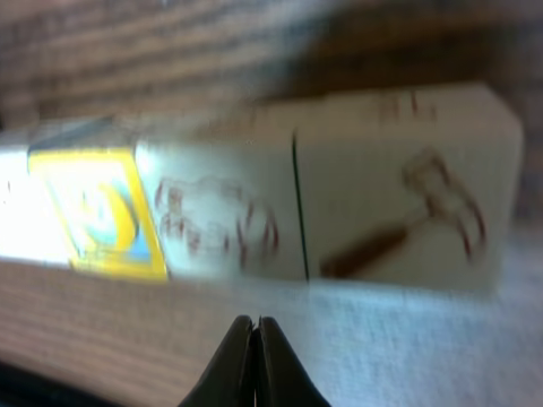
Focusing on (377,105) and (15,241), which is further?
(15,241)

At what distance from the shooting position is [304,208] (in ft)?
0.200

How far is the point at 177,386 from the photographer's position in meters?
0.155

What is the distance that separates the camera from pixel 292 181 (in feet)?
0.195

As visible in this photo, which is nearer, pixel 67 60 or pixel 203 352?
pixel 67 60

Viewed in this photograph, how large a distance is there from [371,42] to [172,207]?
0.168ft

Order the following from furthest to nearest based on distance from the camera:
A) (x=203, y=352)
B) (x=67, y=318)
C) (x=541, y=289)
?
1. (x=67, y=318)
2. (x=203, y=352)
3. (x=541, y=289)

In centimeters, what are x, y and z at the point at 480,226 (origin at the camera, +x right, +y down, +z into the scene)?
(3.0, 0.3, 5.4)

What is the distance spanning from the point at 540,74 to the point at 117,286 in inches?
5.45

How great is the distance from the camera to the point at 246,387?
67mm

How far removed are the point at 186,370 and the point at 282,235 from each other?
10.9cm

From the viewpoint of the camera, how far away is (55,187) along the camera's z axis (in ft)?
0.251

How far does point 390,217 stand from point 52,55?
0.323ft

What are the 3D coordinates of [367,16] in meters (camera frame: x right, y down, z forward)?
(0.019, -0.037, 0.072)

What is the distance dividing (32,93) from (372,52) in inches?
3.85

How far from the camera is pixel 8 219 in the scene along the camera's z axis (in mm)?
87

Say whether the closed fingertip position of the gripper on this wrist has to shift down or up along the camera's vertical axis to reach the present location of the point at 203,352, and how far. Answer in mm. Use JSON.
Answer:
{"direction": "down", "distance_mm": 22}

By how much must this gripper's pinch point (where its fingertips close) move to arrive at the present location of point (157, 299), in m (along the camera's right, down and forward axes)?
(-0.037, 0.000, 0.037)

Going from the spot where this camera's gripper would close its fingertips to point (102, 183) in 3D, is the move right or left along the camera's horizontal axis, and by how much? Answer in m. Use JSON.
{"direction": "left", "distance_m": 0.029}

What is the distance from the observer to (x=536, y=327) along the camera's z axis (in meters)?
0.092

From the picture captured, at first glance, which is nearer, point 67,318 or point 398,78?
point 398,78

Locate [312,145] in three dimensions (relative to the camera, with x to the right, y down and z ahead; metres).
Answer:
(0.006, -0.009, 0.056)

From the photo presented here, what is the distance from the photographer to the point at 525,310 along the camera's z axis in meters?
0.090

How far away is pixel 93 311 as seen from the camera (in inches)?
5.86

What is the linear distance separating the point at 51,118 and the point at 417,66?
0.336 ft

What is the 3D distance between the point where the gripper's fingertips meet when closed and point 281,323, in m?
0.025

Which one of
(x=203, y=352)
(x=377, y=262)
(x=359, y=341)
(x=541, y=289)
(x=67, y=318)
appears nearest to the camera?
(x=377, y=262)
